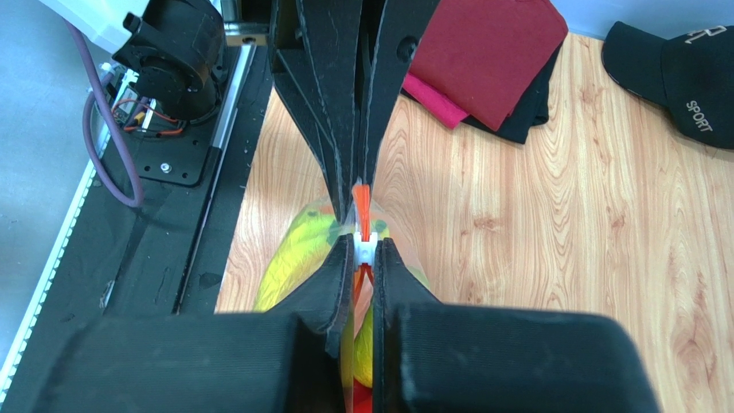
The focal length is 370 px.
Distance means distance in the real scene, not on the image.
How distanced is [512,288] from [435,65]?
280mm

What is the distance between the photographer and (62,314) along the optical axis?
35.0cm

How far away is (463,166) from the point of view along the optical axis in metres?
0.462

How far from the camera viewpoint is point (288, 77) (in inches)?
6.62

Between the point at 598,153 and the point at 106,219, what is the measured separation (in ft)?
1.981

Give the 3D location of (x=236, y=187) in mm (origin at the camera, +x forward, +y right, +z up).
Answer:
(418, -142, 20)

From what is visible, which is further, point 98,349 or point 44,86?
point 44,86

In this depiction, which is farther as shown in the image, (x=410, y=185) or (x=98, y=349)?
(x=410, y=185)

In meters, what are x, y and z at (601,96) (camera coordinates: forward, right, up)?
(0.525, 0.344, 0.156)

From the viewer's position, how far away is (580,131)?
50.3 cm

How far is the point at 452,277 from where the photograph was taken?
0.420 metres

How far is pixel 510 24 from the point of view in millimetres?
481

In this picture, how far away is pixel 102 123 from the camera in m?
0.411

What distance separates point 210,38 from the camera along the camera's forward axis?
0.326 metres

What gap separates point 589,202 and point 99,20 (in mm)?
544

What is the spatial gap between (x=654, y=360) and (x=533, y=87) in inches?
14.12
